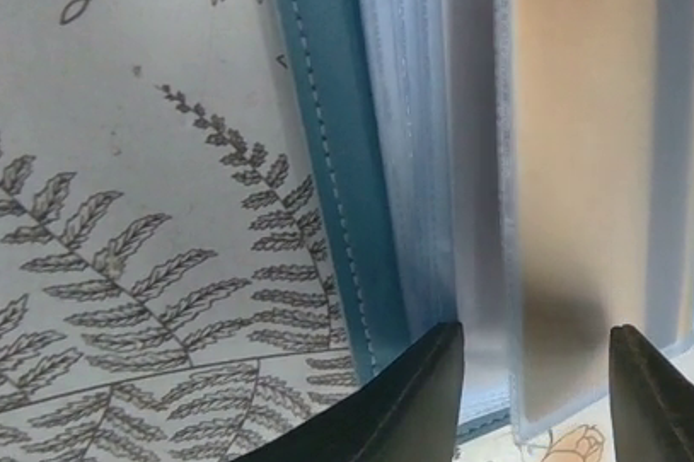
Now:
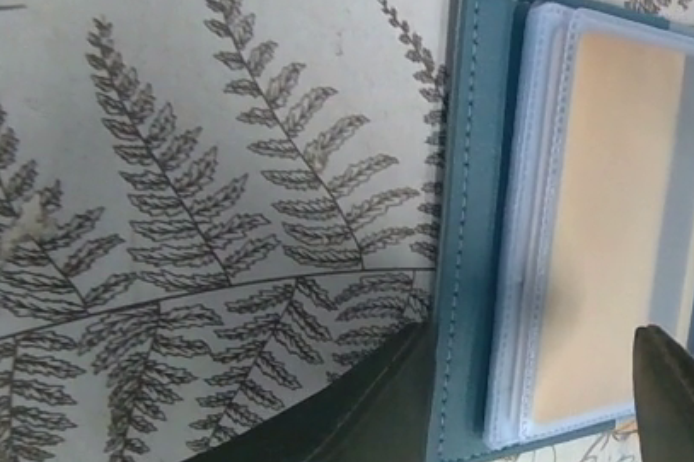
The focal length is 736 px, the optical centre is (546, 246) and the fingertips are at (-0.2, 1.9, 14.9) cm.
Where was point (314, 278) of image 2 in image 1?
[133, 383]
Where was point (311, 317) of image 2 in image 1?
[137, 420]
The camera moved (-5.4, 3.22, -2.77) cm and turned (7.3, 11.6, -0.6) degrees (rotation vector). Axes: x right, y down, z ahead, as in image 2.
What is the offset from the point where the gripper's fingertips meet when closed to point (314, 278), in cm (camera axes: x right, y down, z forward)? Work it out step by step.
Same point in image 1: (133, 383)
Lens distortion: small
Corrected for the turn = (133, 383) rotated by (-7.3, -11.6, 0.6) degrees = (-115, 507)
Shift in x = -115 - 314 = -429 px
Pixels from centre = -115 - 546 = -661 px
Depth = (focal length * move right - pixels from centre * move ahead) / shift = (736 * (-5.4) - (-661) * (-2.77)) / (-429) = (-3974.4 - 1830.97) / (-429) = -5805.37 / (-429) = 13.5 cm
Right of the camera = (x - centre x) * depth / focal length = (314 - 546) * 13.5 / 736 = -4.3 cm
Down from the camera = (y - centre y) * depth / focal length = (278 - 246) * 13.5 / 736 = 0.6 cm
From the fingertips = (right, down, depth) - fingertips = (-4.3, 0.6, 13.5) - (-0.2, 1.9, 14.9) = (-4.1, -1.3, -1.4) cm
Between the fingers? no
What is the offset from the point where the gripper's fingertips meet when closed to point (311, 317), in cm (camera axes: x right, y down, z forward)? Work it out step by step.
Same point in image 1: (137, 420)
Lens distortion: small
Corrected for the turn = (137, 420) rotated by (-7.3, -11.6, 0.6) degrees = (-114, 553)
Shift in x = -114 - 311 = -425 px
Pixels from centre = -114 - 546 = -660 px
Depth = (focal length * move right - pixels from centre * move ahead) / shift = (736 * (-5.4) - (-660) * (-2.77)) / (-425) = (-3974.4 - 1828.2) / (-425) = -5802.6 / (-425) = 13.7 cm
Right of the camera = (x - centre x) * depth / focal length = (311 - 546) * 13.7 / 736 = -4.4 cm
Down from the camera = (y - centre y) * depth / focal length = (317 - 246) * 13.7 / 736 = 1.3 cm
From the fingertips = (right, down, depth) - fingertips = (-4.4, 1.3, 13.7) - (-0.2, 1.9, 14.9) = (-4.2, -0.6, -1.2) cm
Between the fingers? maybe
